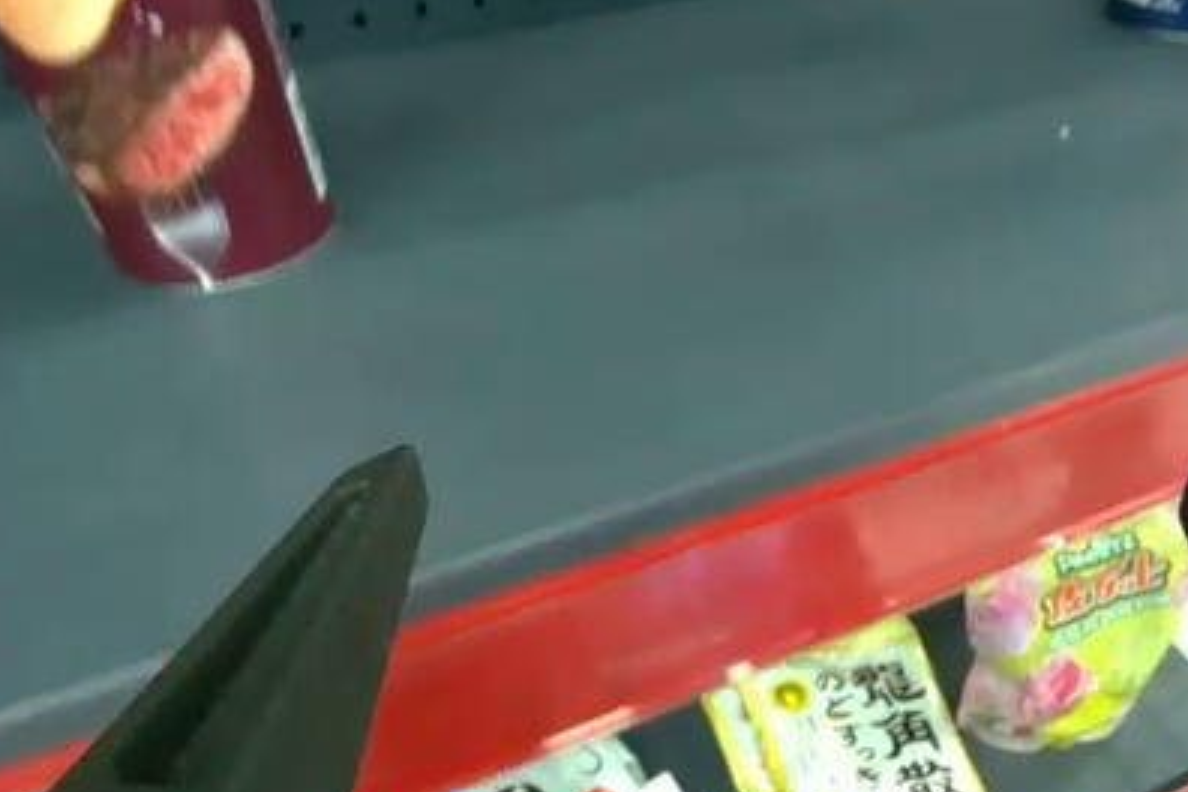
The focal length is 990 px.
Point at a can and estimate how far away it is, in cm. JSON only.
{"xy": [148, 67], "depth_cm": 24.4}
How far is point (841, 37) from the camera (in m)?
0.415
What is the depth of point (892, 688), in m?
0.651
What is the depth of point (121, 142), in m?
0.255
